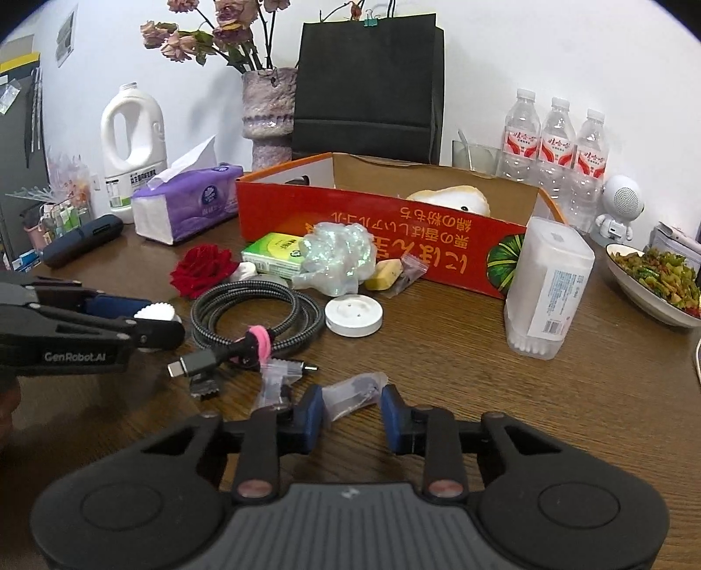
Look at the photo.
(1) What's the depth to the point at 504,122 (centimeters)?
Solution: around 46.1 cm
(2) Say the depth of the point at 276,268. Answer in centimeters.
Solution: around 27.8 cm
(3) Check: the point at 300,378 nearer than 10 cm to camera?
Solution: nope
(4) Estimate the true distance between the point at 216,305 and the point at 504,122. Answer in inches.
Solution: around 21.8 in
